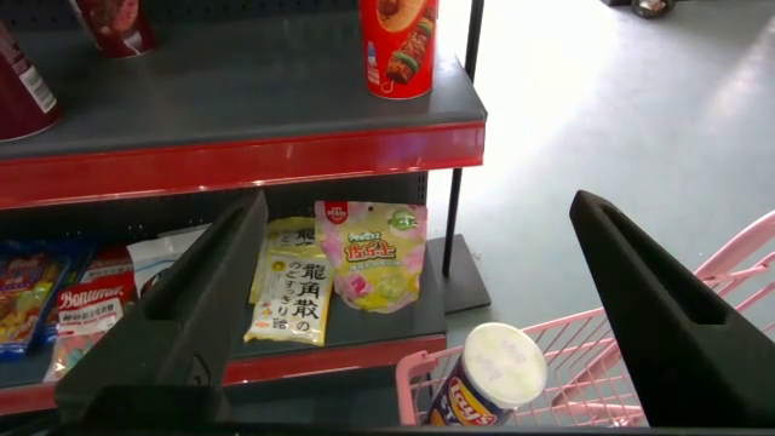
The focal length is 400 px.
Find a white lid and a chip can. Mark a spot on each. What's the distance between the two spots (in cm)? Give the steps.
White lid: pixel (504, 363), depth ≈ 31.9 cm
Chip can: pixel (396, 19), depth ≈ 31.7 cm
Difference in the image plane ≈ 28.6 cm
Depth difference = 31.9 − 31.7 = 0.2 cm
Distance = √(difference in the image plane² + depth difference²) = √(28.6² + 0.2²) = 28.6 cm
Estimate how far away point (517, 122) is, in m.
2.059
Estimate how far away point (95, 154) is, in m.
0.325
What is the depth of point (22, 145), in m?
0.330
